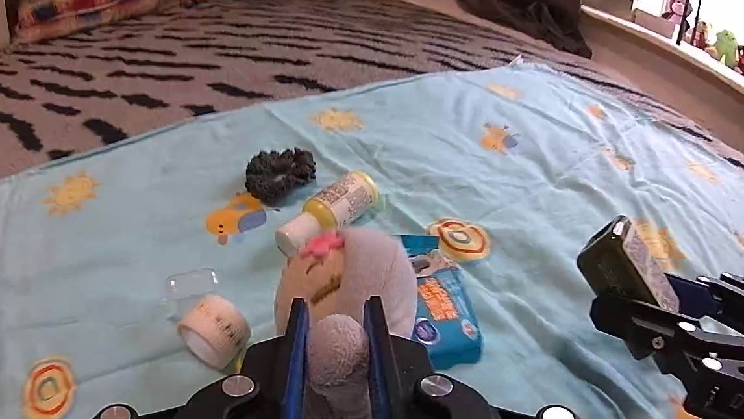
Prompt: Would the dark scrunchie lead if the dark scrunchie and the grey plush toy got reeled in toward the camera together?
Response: no

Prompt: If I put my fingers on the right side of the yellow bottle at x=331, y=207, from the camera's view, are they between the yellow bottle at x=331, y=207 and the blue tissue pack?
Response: yes

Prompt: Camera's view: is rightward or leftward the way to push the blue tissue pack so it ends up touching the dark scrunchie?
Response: leftward

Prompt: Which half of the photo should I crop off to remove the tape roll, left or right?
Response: left

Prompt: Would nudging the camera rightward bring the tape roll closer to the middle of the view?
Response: no

